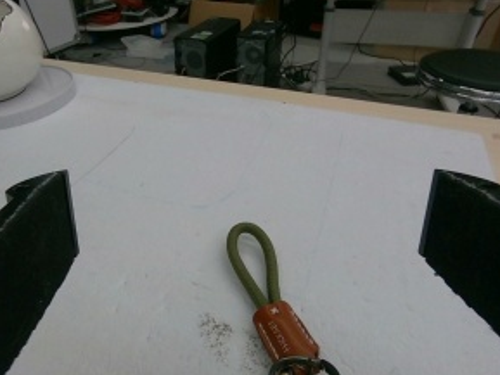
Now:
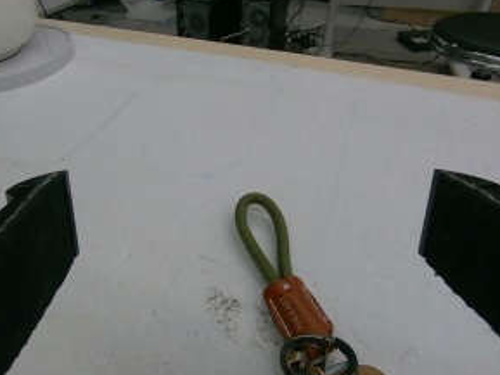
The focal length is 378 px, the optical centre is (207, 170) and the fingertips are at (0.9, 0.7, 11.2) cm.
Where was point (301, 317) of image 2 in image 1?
[288, 340]
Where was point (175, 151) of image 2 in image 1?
[171, 183]
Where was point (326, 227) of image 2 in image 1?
[313, 254]
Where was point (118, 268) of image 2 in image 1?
[115, 296]
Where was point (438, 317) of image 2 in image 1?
[420, 339]
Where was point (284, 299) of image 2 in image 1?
[272, 323]
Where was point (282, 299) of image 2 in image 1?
[270, 323]
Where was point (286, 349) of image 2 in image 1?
[274, 371]
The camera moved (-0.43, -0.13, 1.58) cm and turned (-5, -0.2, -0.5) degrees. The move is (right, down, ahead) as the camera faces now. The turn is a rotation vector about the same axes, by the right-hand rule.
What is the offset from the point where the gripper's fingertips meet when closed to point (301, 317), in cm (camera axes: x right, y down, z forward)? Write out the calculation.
Match in image 1: (288, 340)
Lens distortion: small
With the camera's turn undone = (288, 340) rotated by (5, 0.2, 0.5) degrees = (285, 303)
Shift in x = 285 − 301 = -16 px
Pixels from centre = 285 − 207 = 78 px
Depth = (focal length × move right − pixels from centre × move ahead) / shift = (378 × (-0.43) − 78 × 1.58) / (-16) = (-162.54 − 123.24) / (-16) = -285.78 / (-16) = 17.9 cm
Right of the camera = (x − centre x) × depth / focal length = (301 − 207) × 17.9 / 378 = 4.5 cm
Down from the camera = (y − centre y) × depth / focal length = (317 − 170) × 17.9 / 378 = 7.0 cm
Offset = (right, down, depth) − fingertips = (4.5, 7.0, 17.9) − (0.9, 0.7, 11.2) = (3.6, 6.3, 6.7) cm
Between the fingers? no
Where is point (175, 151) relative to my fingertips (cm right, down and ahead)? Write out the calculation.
Match in image 1: (171, 183)
Lens distortion: small
With the camera's turn undone = (171, 183) rotated by (5, 0.2, 0.5) degrees = (172, 150)
Shift in x = 172 − 175 = -3 px, too small to triangulate
Estimated depth ≈ 30.3 cm
Right of the camera = (x − centre x) × depth / focal length = (175 − 207) × 30.3 / 378 = -2.6 cm
Down from the camera = (y − centre y) × depth / focal length = (151 − 170) × 30.3 / 378 = -1.5 cm
Offset = (right, down, depth) − fingertips = (-2.6, -1.5, 30.3) − (0.9, 0.7, 11.2) = (-3.5, -2.2, 19.1) cm
Between the fingers? no
